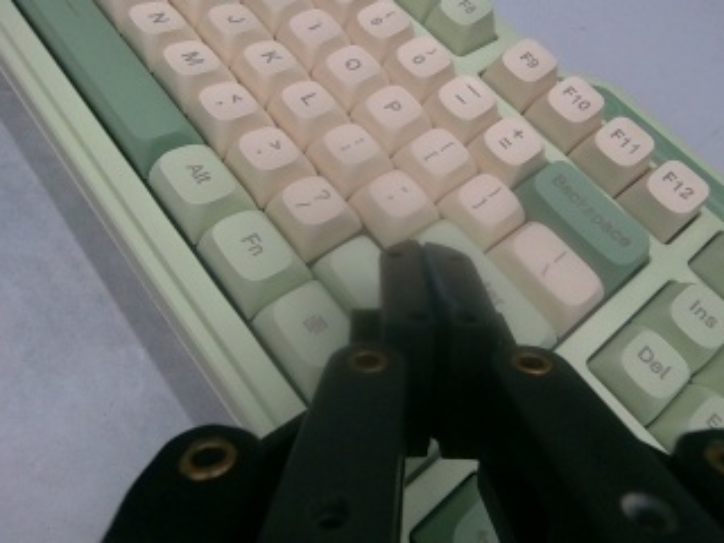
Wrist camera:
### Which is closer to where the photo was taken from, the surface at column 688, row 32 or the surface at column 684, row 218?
The surface at column 684, row 218.

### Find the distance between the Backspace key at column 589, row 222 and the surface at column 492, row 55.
2.7 inches.

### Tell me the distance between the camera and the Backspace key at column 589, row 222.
4.9 inches.

